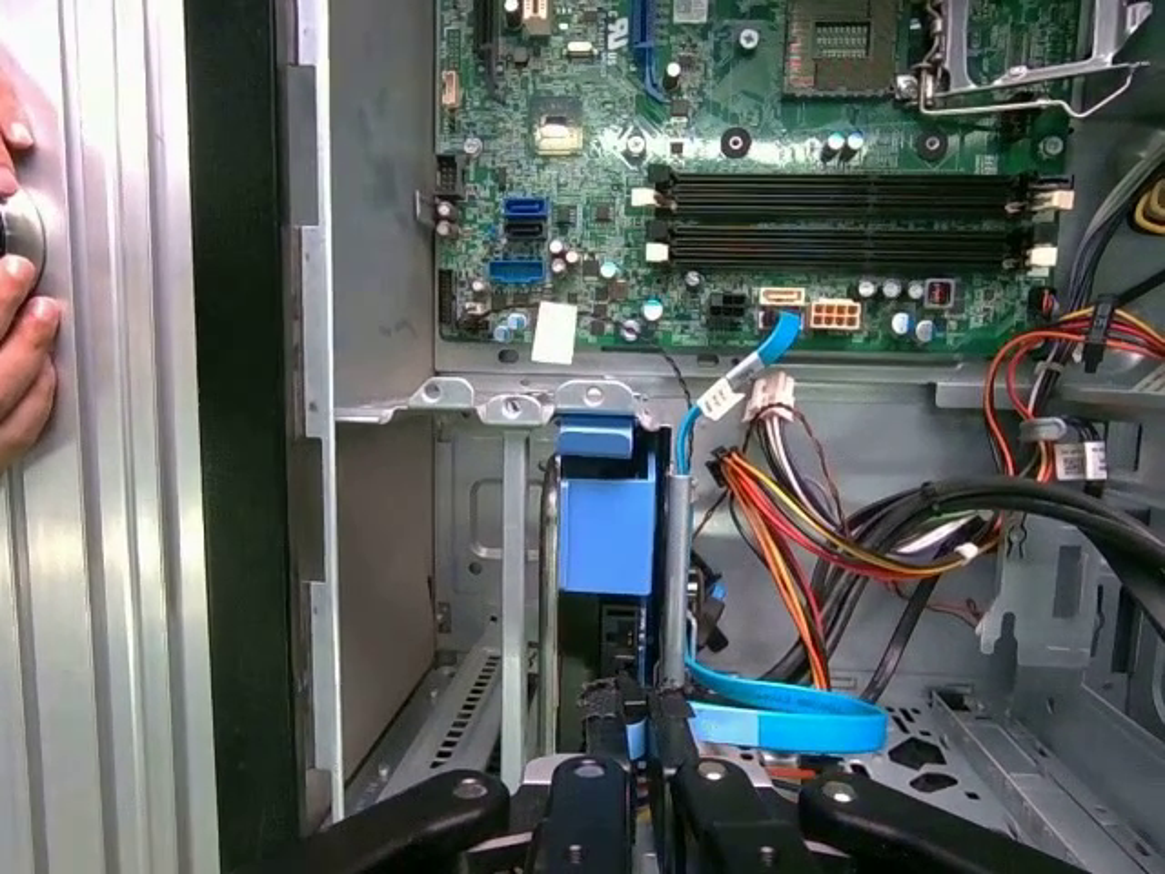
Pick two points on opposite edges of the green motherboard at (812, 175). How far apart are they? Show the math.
Actual size ≈ 23.2 cm
Opposite edges: (440, 171), (1044, 179)
Size in the image = sqrt((1044 - 440)^2 + (179 - 171)^2) = 604 px
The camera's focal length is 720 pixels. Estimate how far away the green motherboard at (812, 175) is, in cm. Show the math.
Distance from the camera = focal length * actual size / size in the image = 720 * 23.2 / 604 = 27.7 cm
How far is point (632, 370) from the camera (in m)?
0.31
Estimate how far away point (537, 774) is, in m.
0.12
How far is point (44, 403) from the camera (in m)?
0.33
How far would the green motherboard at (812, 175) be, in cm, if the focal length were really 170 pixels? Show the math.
Distance from the camera = focal length * actual size / size in the image = 170 * 23.2 / 604 = 6.5 cm
